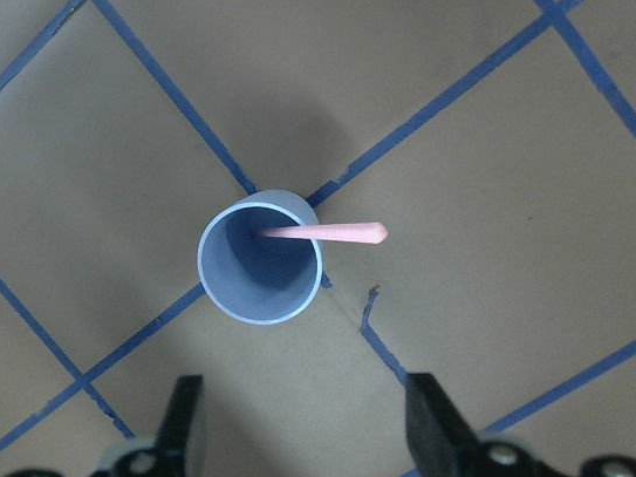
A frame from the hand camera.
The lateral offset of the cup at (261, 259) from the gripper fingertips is 0.6in left.
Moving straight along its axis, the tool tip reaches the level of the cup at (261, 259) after 10.4in.
